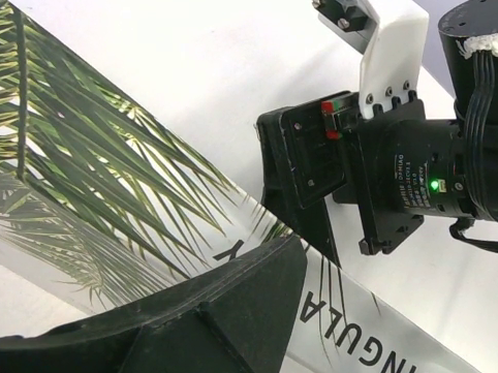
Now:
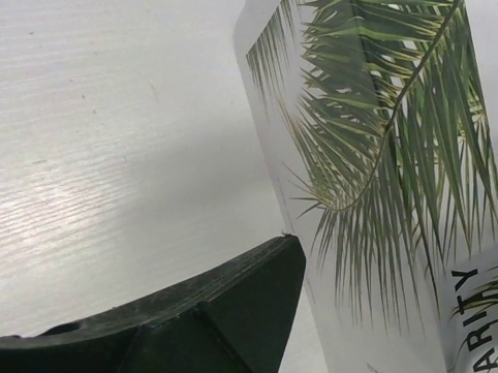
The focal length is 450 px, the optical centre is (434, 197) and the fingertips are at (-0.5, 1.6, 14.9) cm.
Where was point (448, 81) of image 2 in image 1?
[72, 98]
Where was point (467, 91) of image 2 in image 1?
[102, 96]
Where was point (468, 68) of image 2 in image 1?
[85, 75]
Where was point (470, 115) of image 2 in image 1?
[124, 114]
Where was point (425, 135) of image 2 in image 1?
[84, 160]
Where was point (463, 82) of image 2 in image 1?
[90, 90]
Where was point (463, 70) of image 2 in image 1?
[81, 80]
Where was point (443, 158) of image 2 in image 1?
[124, 169]
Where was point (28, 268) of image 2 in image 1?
out of view
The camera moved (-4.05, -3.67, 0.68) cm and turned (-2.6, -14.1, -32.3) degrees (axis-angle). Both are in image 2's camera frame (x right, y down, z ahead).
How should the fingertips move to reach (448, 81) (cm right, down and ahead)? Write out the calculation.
In image 1: (72, 98)
Lens distortion: small
Without the rotation = (72, 98) rotated by (2.6, 14.1, 32.3) degrees = (314, -40)
Shift in x = 314 - 448 = -134 px
Pixels from centre = 314 - 434 = -120 px
Depth = (focal length * move right - pixels from centre * move ahead) / shift = (450 * (-4.05) - (-120) * 0.68) / (-134) = (-1822.5 - (-81.6)) / (-134) = -1740.9 / (-134) = 13.0 cm
Right of the camera = (x - centre x) * depth / focal length = (448 - 434) * 13.0 / 450 = 0.4 cm
Down from the camera = (y - centre y) * depth / focal length = (81 - 197) * 13.0 / 450 = -3.4 cm
From the fingertips = (right, down, depth) - fingertips = (0.4, -3.4, 13.0) - (-0.5, 1.6, 14.9) = (0.9, -5.0, -1.9) cm
Between the fingers? no
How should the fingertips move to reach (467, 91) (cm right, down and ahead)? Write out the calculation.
In image 1: (102, 96)
Lens distortion: small
Without the rotation = (102, 96) rotated by (2.6, 14.1, 32.3) degrees = (336, -30)
Shift in x = 336 - 467 = -131 px
Pixels from centre = 336 - 434 = -98 px
Depth = (focal length * move right - pixels from centre * move ahead) / shift = (450 * (-4.05) - (-98) * 0.68) / (-131) = (-1822.5 - (-66.64)) / (-131) = -1755.86 / (-131) = 13.4 cm
Right of the camera = (x - centre x) * depth / focal length = (467 - 434) * 13.4 / 450 = 1.0 cm
Down from the camera = (y - centre y) * depth / focal length = (91 - 197) * 13.4 / 450 = -3.2 cm
From the fingertips = (right, down, depth) - fingertips = (1.0, -3.2, 13.4) - (-0.5, 1.6, 14.9) = (1.5, -4.8, -1.5) cm
Between the fingers? no
